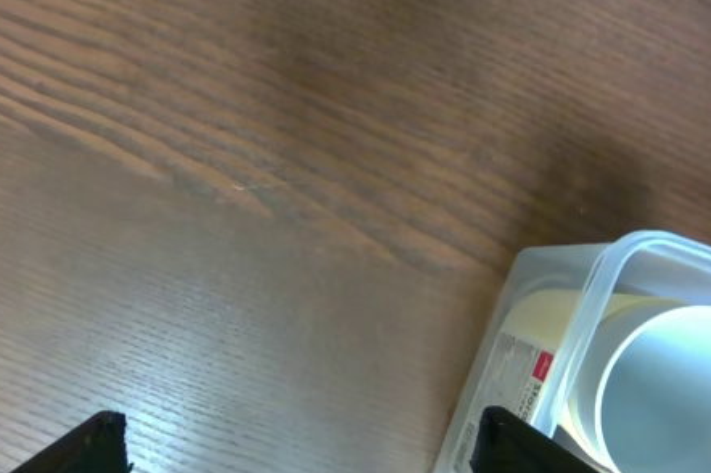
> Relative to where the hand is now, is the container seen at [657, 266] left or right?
Right
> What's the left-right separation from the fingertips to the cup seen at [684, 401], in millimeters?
175 mm right
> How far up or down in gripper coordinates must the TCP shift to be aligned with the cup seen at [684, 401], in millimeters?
88 mm down
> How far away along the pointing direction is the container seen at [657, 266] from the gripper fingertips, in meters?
Approx. 0.120 m
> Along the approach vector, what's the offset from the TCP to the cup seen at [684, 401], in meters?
Approx. 0.106 m
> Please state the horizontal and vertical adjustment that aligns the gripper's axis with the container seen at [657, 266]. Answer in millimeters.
152 mm right / 27 mm down
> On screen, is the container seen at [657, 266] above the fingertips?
Yes
